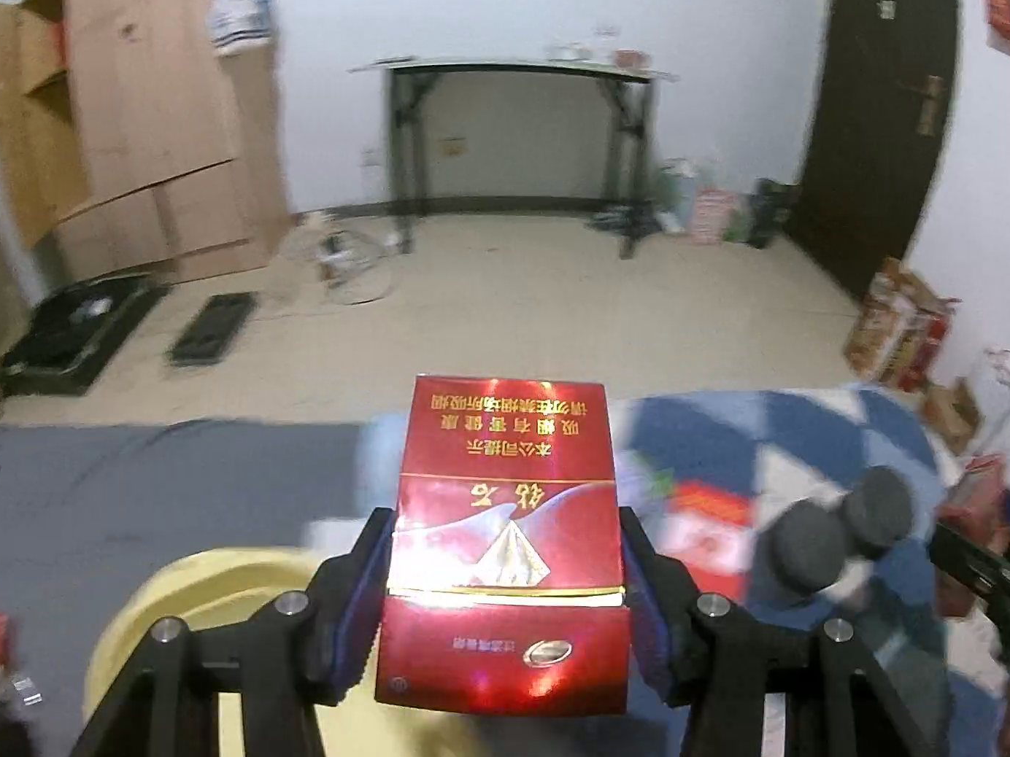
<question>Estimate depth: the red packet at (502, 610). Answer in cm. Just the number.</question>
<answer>9.5</answer>
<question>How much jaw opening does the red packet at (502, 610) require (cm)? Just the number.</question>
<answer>5.5</answer>
